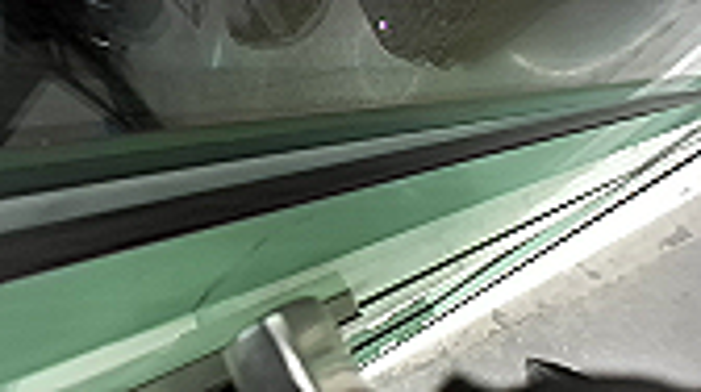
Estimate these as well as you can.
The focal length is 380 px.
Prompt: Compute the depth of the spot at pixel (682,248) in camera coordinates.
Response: 761 millimeters.

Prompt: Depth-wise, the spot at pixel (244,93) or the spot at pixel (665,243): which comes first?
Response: The spot at pixel (244,93).

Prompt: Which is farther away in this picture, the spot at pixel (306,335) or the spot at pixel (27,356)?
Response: The spot at pixel (306,335).

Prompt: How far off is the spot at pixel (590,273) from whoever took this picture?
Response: 915 millimeters.

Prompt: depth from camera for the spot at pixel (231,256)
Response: 122 millimeters.

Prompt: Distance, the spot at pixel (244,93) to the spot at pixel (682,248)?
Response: 955 millimeters.

